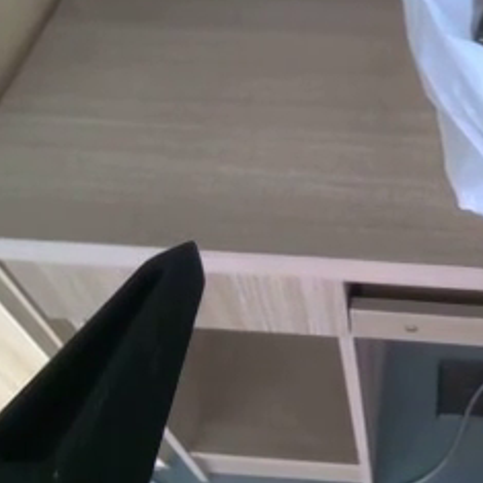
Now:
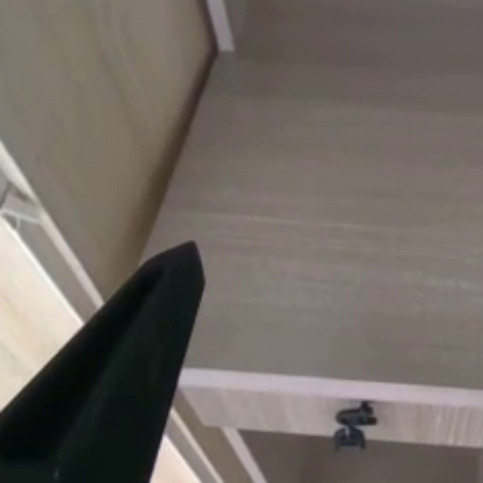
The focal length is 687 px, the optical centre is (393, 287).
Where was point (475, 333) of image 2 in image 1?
[254, 209]
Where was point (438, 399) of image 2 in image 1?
[216, 264]
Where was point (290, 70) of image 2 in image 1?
[133, 0]
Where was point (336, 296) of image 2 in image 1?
[136, 181]
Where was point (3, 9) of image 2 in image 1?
out of view
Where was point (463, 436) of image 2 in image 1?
[276, 320]
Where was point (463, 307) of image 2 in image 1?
[248, 188]
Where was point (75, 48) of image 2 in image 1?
out of view
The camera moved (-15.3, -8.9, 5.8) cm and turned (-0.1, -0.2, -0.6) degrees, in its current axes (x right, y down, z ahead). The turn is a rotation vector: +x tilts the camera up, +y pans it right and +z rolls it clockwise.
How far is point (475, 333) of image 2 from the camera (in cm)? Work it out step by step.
In image 1: (254, 209)
Lens distortion: small
Without the rotation = (254, 209) rotated by (0.1, 0.2, 0.6) degrees = (257, 206)
Shift in x = 257 − 475 = -218 px
Pixels from centre = 257 − 393 = -136 px
Depth = (focal length × move right − pixels from centre × move ahead) / shift = (687 × (-15.3) − (-136) × 5.8) / (-218) = (-10511.1 − (-788.8)) / (-218) = -9722.3 / (-218) = 44.6 cm
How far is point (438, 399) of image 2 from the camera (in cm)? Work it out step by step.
In image 1: (216, 264)
Lens distortion: small
Without the rotation = (216, 264) rotated by (0.1, 0.2, 0.6) degrees = (219, 261)
Shift in x = 219 − 438 = -219 px
Pixels from centre = 219 − 393 = -174 px
Depth = (focal length × move right − pixels from centre × move ahead) / shift = (687 × (-15.3) − (-174) × 5.8) / (-219) = (-10511.1 − (-1009.2)) / (-219) = -9501.9 / (-219) = 43.4 cm
